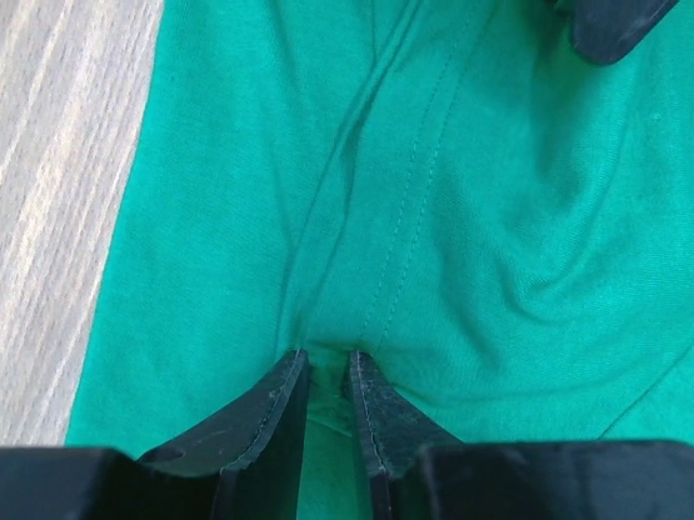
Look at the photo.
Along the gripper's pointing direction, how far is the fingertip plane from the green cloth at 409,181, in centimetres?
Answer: 3.8 cm.
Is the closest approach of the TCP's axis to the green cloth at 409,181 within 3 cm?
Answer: No.
